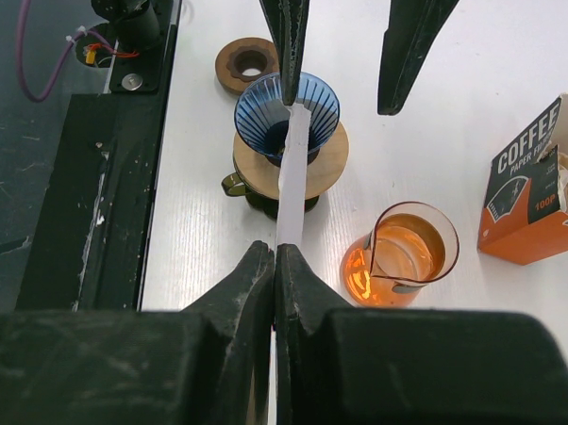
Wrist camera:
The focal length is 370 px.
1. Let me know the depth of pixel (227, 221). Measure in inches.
17.7
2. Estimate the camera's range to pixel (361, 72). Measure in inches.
21.1
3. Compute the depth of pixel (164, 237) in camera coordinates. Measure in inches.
17.5
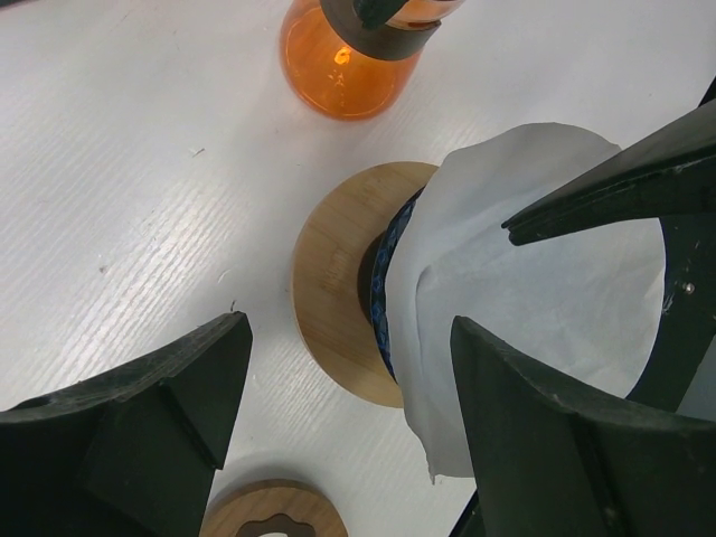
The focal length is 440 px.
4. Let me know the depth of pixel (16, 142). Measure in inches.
9.5
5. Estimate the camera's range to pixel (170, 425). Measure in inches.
3.5
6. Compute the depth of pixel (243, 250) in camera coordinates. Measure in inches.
10.9
